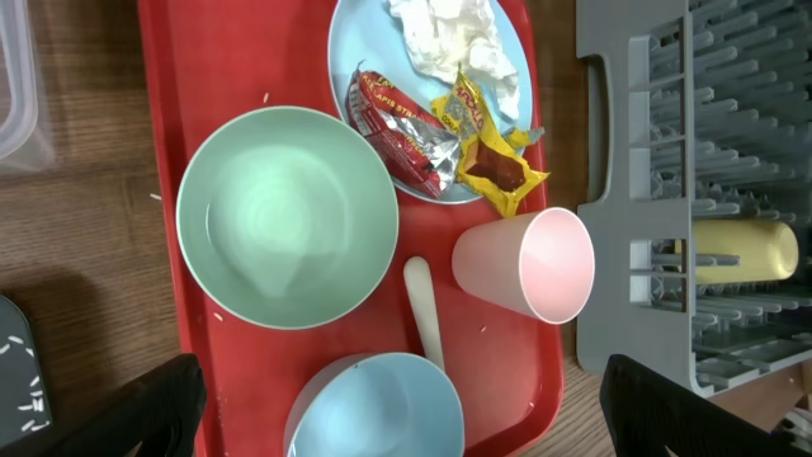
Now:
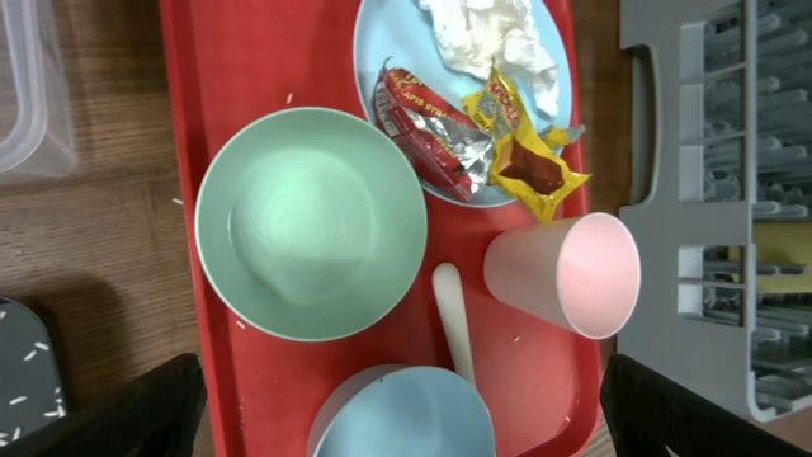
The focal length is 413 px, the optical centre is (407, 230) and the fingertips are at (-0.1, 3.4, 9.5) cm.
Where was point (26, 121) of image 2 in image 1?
[18, 114]
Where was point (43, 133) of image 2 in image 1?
[35, 126]
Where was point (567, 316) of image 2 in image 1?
[530, 304]
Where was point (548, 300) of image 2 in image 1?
[512, 290]
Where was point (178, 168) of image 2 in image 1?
[156, 164]
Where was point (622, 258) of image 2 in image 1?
[577, 249]
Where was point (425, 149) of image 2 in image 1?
[397, 147]
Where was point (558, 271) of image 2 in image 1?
[520, 262]
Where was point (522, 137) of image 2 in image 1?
[486, 138]
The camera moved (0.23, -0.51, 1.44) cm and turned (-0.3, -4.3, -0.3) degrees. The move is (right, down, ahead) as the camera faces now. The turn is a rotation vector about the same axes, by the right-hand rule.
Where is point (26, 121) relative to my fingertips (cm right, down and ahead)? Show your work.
Match in image 1: (18, 114)
Lens distortion: small
Without the rotation = (18, 114) rotated by (0.3, 4.3, 0.3) degrees = (73, 117)
Parallax in x = 73 − 26 = 47 px
Pixels from centre = 73 − 407 = -334 px
Depth = (focal length × move right − pixels from centre × move ahead) / parallax = (413 × 0.23 − (-334) × 1.44) / 47 = (94.99 − (-480.96)) / 47 = 575.95 / 47 = 12.3 cm
Right of the camera ≈ -11.5 cm
Down from the camera ≈ -3.3 cm
From the fingertips = (right, down, depth) − fingertips = (-11.5, -3.3, 12.3) − (-0.1, 3.4, 9.5) = (-11.4, -6.7, 2.8) cm
Between the fingers? no
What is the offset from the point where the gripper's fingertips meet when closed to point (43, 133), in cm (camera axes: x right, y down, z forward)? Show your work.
Match in image 1: (35, 126)
Lens distortion: small
Without the rotation = (35, 126) rotated by (0.3, 4.3, 0.3) degrees = (88, 128)
Parallax in x = 88 − 43 = 45 px
Pixels from centre = 88 − 407 = -319 px
Depth = (focal length × move right − pixels from centre × move ahead) / parallax = (413 × 0.23 − (-319) × 1.44) / 45 = (94.99 − (-459.36)) / 45 = 554.35 / 45 = 12.3 cm
Right of the camera ≈ -11.0 cm
Down from the camera ≈ -2.9 cm
From the fingertips = (right, down, depth) − fingertips = (-11.0, -2.9, 12.3) − (-0.1, 3.4, 9.5) = (-10.9, -6.3, 2.8) cm
Between the fingers? no
